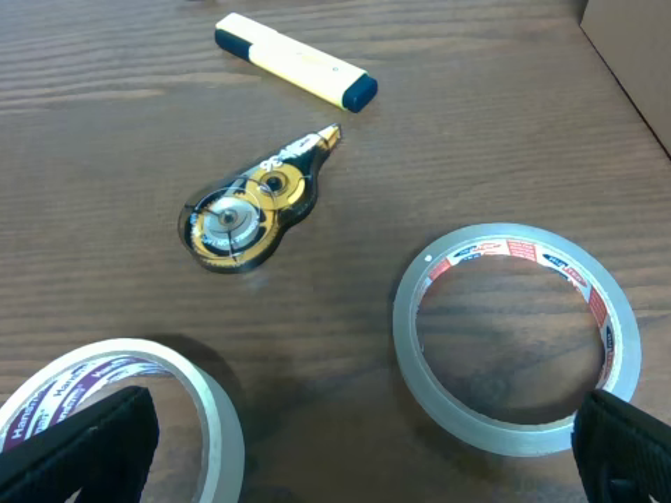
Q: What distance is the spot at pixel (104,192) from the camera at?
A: Somewhere near 9.9 in.
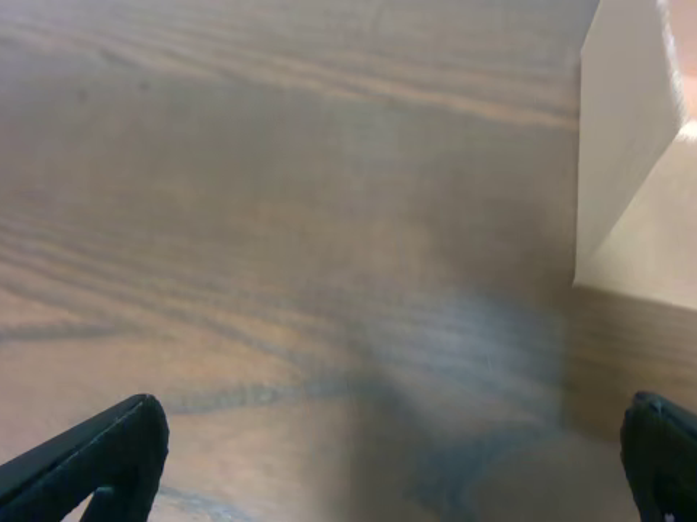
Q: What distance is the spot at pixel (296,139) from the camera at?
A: Somewhere near 11.3 in.
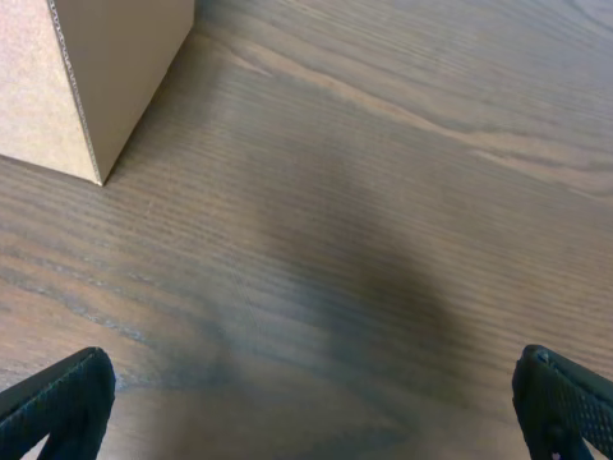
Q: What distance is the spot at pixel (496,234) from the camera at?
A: Somewhere near 9.7 in.
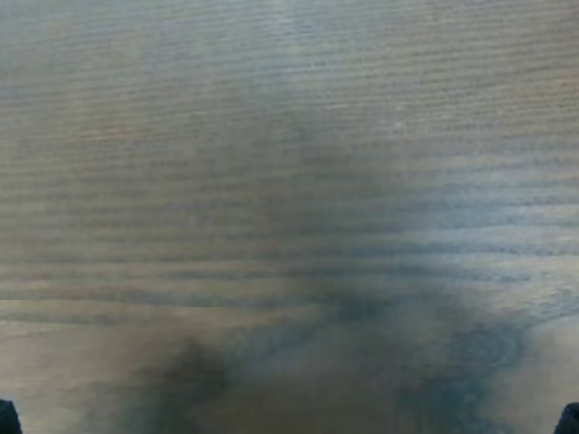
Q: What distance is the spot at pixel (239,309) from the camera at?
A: Somewhere near 7.4 in.
